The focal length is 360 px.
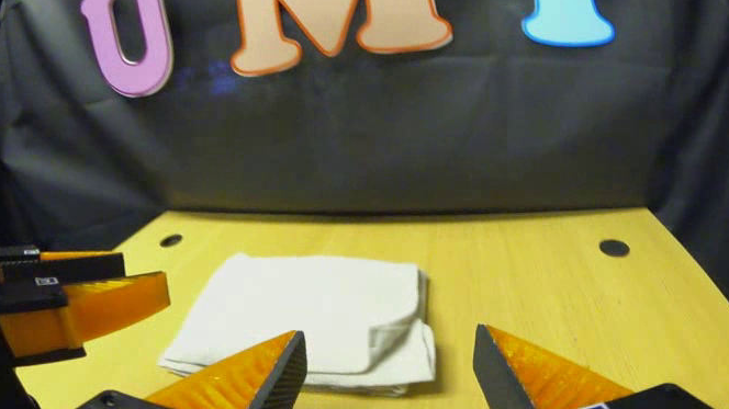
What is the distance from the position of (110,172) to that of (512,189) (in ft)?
2.827

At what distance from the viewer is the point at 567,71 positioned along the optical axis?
1.449ft

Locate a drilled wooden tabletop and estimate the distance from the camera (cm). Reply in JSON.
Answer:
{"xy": [560, 302], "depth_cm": 39.1}

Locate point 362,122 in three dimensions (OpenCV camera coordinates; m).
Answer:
(-0.003, -0.148, 0.548)

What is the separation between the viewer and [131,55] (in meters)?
0.497

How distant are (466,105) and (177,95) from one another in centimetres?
50.4

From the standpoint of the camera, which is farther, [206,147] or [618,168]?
[206,147]

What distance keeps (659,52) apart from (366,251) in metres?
0.648

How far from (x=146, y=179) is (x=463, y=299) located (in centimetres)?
70.0

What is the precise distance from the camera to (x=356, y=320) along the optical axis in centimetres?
39.6

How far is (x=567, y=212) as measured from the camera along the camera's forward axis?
0.587 m

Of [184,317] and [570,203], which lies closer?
[184,317]

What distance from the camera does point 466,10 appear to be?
0.429m

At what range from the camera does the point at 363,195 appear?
0.631 m

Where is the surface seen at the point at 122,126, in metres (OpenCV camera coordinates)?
(-0.513, -0.177, 0.596)

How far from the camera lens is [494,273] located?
47.2 centimetres

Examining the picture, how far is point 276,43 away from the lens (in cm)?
48.3

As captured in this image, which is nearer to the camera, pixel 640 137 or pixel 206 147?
pixel 640 137
